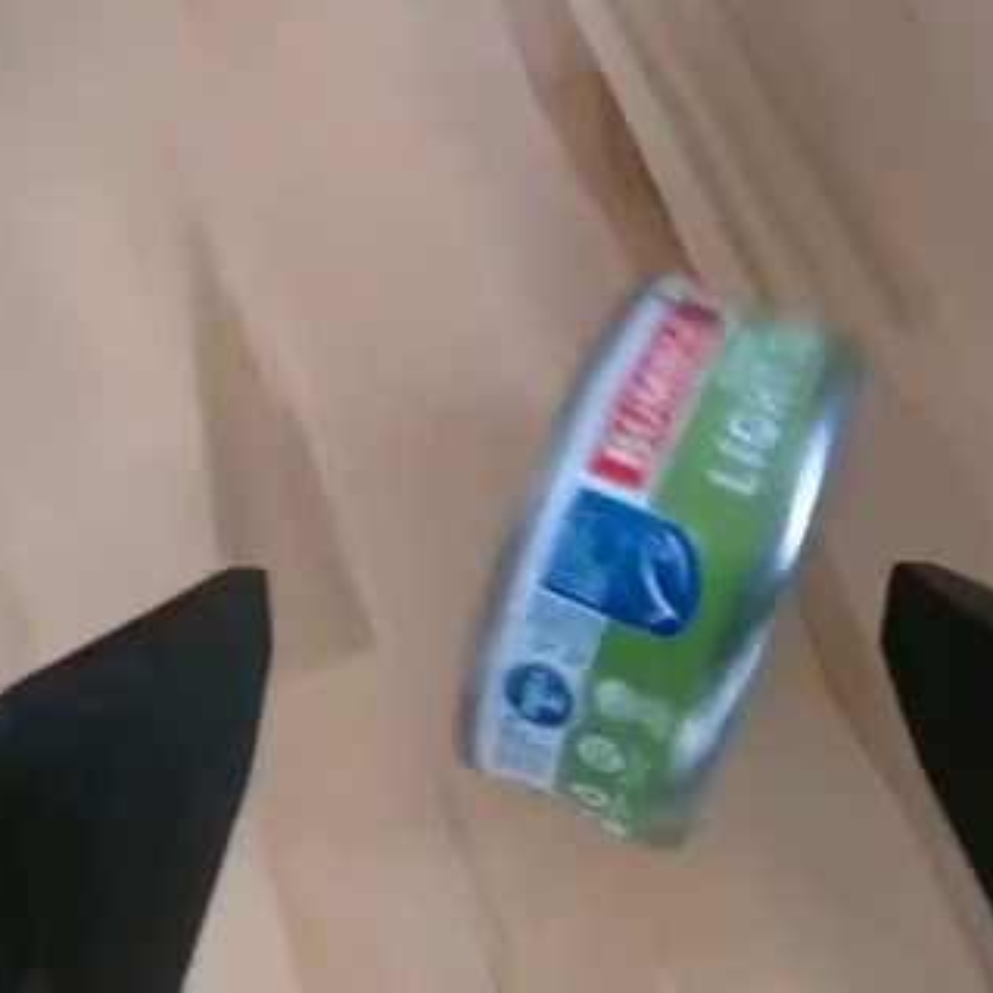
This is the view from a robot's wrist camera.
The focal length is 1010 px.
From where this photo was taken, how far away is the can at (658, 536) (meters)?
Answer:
0.123 meters
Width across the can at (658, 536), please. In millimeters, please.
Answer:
33 millimeters
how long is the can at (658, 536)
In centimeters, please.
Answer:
7.0 centimeters
